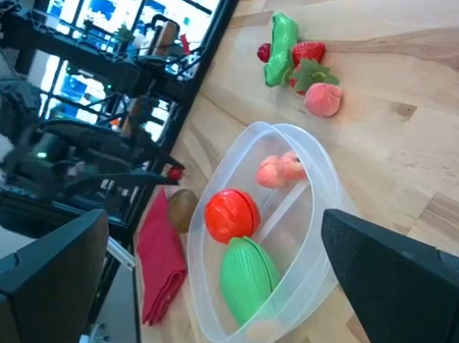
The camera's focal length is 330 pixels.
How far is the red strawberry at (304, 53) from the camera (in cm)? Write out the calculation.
Actual size ≈ 3.1 cm
Edge pixels: (292, 53), (323, 53)
Size in the image = 323 − 292 = 31 px
Distance from the camera = focal length × actual size / size in the image = 330 × 3.1 / 31 = 33.0 cm
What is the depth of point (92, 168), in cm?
44.0
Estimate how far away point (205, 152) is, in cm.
55.2
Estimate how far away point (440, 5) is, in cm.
23.3
